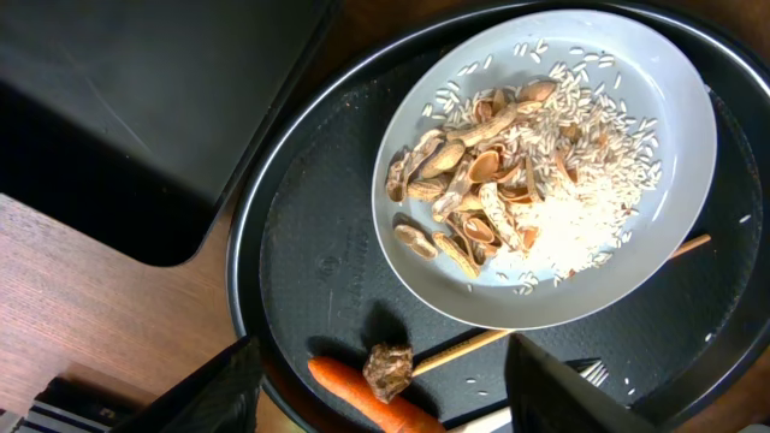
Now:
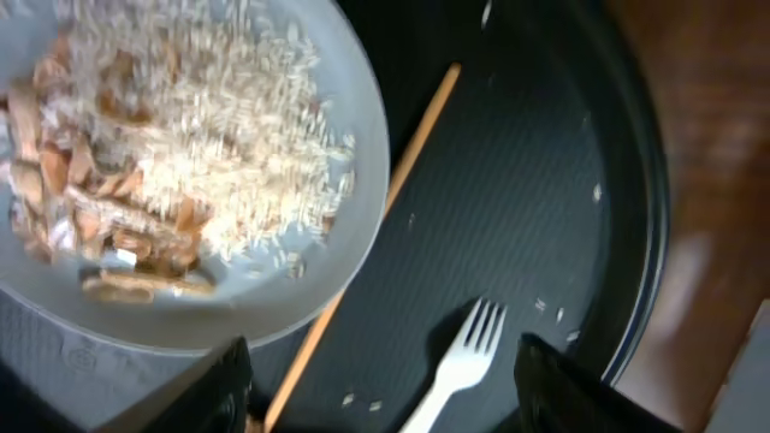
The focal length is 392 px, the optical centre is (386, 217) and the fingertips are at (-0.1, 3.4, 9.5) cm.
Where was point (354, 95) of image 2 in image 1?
[649, 216]
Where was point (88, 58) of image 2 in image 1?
[555, 114]
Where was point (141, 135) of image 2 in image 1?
[562, 182]
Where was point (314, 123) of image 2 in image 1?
[619, 218]
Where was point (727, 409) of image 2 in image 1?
out of view
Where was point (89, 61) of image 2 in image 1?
[555, 117]
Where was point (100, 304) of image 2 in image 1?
[396, 242]
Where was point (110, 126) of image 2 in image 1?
[549, 166]
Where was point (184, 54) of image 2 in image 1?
[604, 146]
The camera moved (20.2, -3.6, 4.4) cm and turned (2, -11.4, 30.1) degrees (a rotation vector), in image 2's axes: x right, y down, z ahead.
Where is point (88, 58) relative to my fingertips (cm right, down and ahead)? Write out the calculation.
Match in image 1: (555, 114)
Lens distortion: small
Corrected for the turn = (555, 114) rotated by (-2, 11.4, -30.1) degrees = (569, 21)
Shift in x = 569 - 88 = 481 px
Pixels from centre = 569 - 386 = 183 px
Depth = (focal length * move right - pixels from centre * move ahead) / shift = (392 * 20.2 - 183 * 4.4) / 481 = (7918.4 - 805.2) / 481 = 7113.2 / 481 = 14.8 cm
Right of the camera: about -11.4 cm
Down from the camera: about -6.1 cm
From the fingertips = (right, down, depth) - fingertips = (-11.4, -6.1, 14.8) - (-0.1, 3.4, 9.5) = (-11.3, -9.5, 5.3) cm
Between the fingers? no
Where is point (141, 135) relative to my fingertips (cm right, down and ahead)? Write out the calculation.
Match in image 1: (562, 182)
Lens distortion: small
Corrected for the turn = (562, 182) rotated by (-2, 11.4, -30.1) degrees = (617, 79)
Shift in x = 617 - 141 = 476 px
Pixels from centre = 617 - 386 = 231 px
Depth = (focal length * move right - pixels from centre * move ahead) / shift = (392 * 20.2 - 231 * 4.4) / 476 = (7918.4 - 1016.4) / 476 = 6902 / 476 = 14.5 cm
Right of the camera: about -9.2 cm
Down from the camera: about -3.1 cm
From the fingertips = (right, down, depth) - fingertips = (-9.2, -3.1, 14.5) - (-0.1, 3.4, 9.5) = (-9.1, -6.5, 5.0) cm
Between the fingers? no
